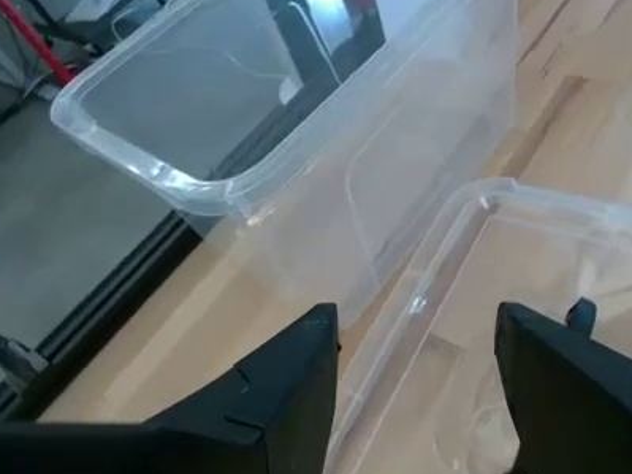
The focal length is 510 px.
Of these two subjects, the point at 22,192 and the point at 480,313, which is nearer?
the point at 480,313

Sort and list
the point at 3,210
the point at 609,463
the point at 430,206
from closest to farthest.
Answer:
the point at 609,463, the point at 430,206, the point at 3,210

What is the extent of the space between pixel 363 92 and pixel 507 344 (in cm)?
15.3

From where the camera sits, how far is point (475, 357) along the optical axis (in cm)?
27.9

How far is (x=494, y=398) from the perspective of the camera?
261mm

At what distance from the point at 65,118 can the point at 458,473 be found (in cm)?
27.0

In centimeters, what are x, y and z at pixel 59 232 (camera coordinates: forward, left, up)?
(196.6, 94.2, 1.7)

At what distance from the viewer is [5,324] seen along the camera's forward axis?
5.688ft

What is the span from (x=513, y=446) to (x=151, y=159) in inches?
8.58

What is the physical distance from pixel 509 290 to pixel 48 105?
2.908 meters

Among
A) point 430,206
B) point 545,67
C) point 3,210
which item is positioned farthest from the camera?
point 3,210

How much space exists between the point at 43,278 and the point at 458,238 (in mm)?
1807

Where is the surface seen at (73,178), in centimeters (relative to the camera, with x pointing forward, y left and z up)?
(217.1, 98.4, 23.9)

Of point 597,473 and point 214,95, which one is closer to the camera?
point 597,473

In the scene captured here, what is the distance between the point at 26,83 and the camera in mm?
2744

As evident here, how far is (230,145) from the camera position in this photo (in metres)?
0.405

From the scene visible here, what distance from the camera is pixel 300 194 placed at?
0.231 metres

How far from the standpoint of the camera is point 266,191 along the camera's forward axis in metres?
0.198

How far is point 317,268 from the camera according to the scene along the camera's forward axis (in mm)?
270

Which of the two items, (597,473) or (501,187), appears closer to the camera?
(597,473)

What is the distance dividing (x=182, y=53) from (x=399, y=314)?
219 mm

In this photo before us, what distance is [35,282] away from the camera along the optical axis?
5.968ft

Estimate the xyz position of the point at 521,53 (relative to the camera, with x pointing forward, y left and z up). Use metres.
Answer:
(0.427, -0.178, 0.159)
